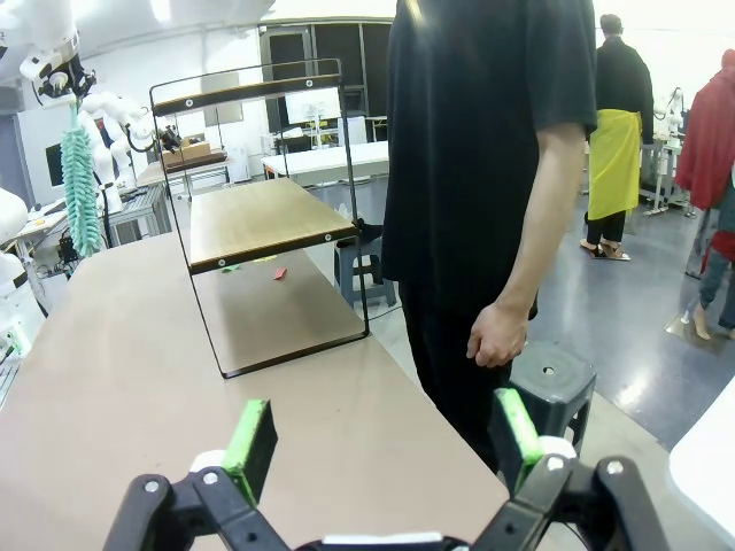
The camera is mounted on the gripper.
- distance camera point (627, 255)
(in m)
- About 2.92 m from the camera.
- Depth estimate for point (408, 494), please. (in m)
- It's 0.34 m away.
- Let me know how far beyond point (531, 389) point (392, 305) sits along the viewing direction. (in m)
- Point (392, 305) is farther by 1.41 m.
